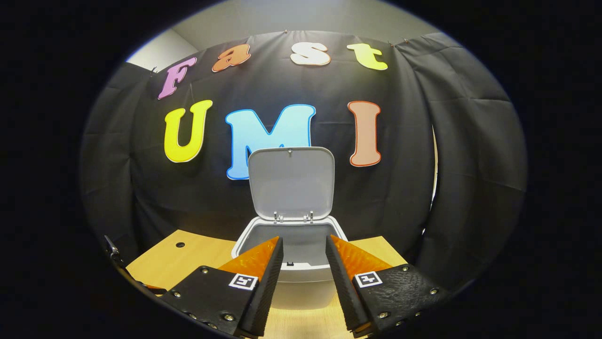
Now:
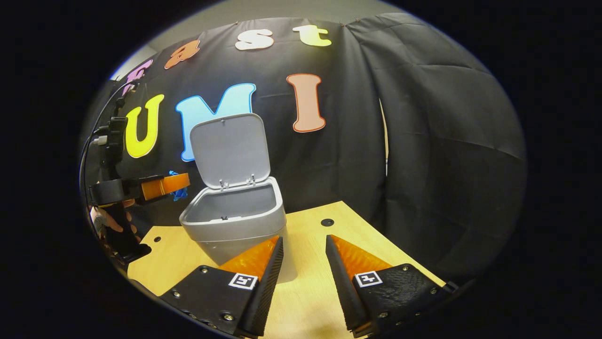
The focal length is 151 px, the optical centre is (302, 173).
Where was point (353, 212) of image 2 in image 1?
[390, 247]
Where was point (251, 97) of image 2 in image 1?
[310, 122]
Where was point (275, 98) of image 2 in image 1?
[335, 125]
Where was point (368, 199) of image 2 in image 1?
[406, 236]
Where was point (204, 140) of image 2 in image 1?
[266, 168]
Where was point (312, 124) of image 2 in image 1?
[369, 158]
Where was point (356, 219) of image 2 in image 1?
[393, 256]
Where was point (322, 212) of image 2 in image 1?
[362, 246]
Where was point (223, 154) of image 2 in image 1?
[283, 186]
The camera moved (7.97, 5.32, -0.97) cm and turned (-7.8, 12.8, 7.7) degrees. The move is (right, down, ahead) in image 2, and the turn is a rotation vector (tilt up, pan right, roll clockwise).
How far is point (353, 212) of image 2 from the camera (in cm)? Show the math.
In image 1: (390, 247)
Lens distortion: too large to triangulate
Estimated depth ≈ 62.0 cm
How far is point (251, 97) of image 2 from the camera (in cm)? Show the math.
In image 1: (310, 122)
Lens distortion: too large to triangulate
Estimated depth ≈ 48.0 cm
